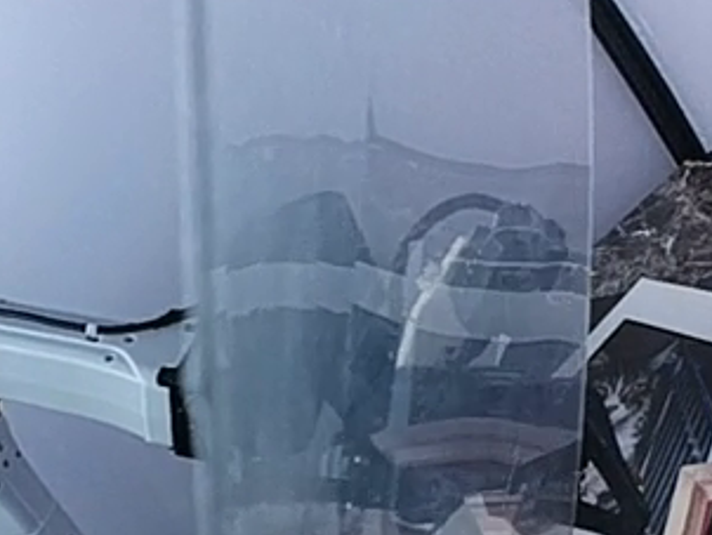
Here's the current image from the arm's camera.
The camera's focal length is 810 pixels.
**Give the depth of point (159, 15) relative to the camera. In m, please. Digits only.**
0.752

**Range to point (149, 8) in m? Digits only.**
0.748

**Which is the far one, point (126, 302) or point (41, 510)?**
point (126, 302)

**Give me the depth of point (699, 463). In m, please. Digits only.**
0.508

